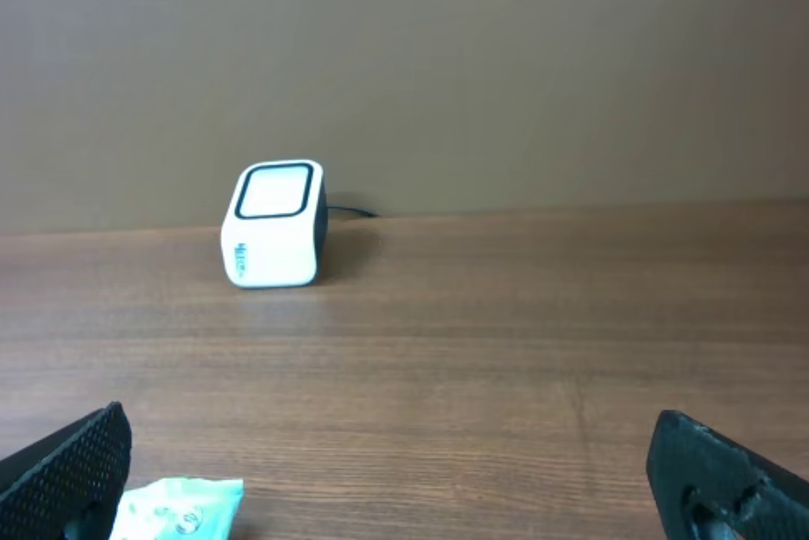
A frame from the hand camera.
the scanner seen at (x=275, y=225) forward separation from fingertips along the tool axis = 0.39 meters
L/R of the scanner seen at (x=275, y=225) w.r.t. gripper = left
